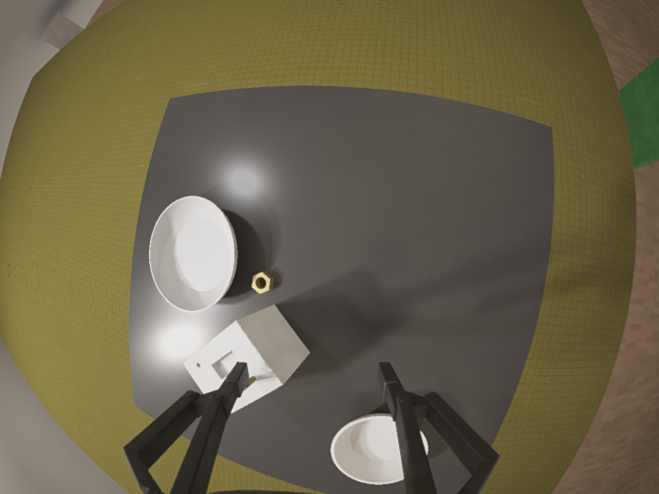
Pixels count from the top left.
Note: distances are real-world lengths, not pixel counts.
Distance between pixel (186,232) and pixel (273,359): 15.5 centimetres
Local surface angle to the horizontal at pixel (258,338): 90°
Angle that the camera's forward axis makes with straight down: 12°
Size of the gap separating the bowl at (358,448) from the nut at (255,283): 12.9 centimetres
